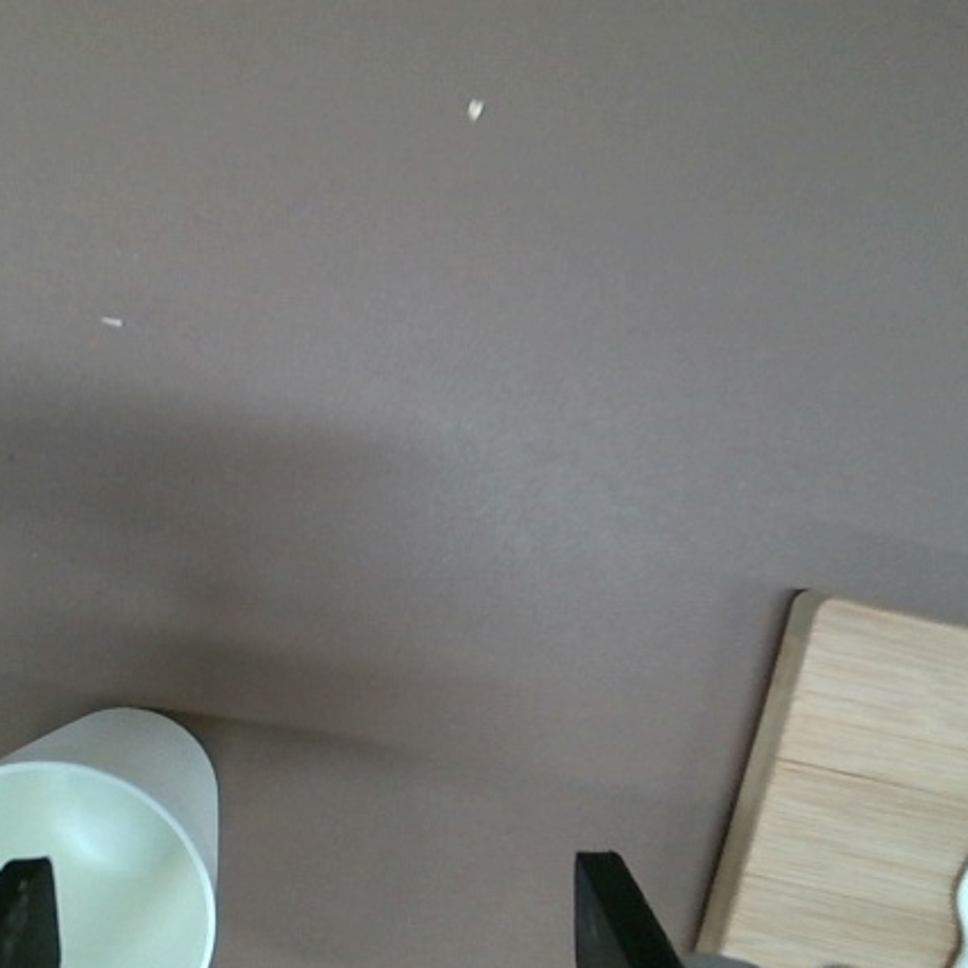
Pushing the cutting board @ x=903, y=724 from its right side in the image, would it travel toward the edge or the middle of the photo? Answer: the middle
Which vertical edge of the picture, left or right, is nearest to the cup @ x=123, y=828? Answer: left
